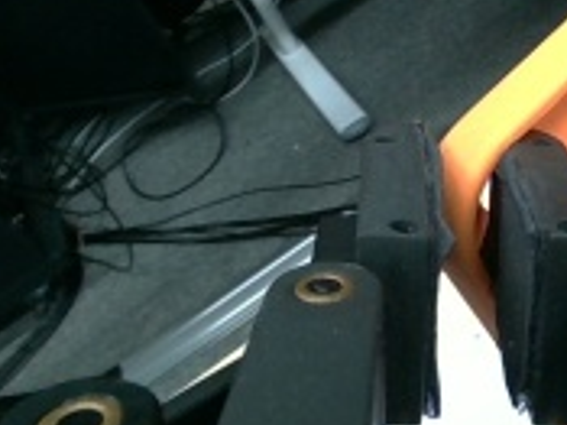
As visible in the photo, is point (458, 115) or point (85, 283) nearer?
point (458, 115)

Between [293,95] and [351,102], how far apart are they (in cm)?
19.8

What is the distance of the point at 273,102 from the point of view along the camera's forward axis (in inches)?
63.39

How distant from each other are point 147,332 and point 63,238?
309mm

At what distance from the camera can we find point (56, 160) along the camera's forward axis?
181.9 cm

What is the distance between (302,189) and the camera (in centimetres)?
140.4

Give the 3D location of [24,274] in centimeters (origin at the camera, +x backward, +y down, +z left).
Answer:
(-146.7, 11.7, 48.8)

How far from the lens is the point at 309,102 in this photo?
1.552 meters

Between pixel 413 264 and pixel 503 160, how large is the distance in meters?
0.029

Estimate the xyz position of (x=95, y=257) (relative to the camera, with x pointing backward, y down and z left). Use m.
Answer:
(-1.561, 0.093, 0.381)

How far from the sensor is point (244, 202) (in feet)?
4.789

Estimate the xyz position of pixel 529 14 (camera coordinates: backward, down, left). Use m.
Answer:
(-1.395, -0.416, -0.515)

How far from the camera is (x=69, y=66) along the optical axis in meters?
1.656

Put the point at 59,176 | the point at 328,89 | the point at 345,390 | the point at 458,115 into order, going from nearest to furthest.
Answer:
1. the point at 345,390
2. the point at 458,115
3. the point at 328,89
4. the point at 59,176

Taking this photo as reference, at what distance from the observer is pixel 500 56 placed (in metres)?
1.360

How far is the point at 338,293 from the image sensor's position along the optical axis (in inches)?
2.97

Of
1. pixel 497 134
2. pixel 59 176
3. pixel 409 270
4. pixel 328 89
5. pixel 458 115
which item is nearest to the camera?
pixel 409 270

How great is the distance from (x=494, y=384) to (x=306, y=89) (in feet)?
4.224

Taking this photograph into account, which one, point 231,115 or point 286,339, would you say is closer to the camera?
point 286,339

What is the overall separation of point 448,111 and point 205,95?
613 mm

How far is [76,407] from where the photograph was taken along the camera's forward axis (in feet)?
0.221

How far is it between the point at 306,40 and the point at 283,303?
1676mm

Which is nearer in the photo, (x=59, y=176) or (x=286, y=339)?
(x=286, y=339)
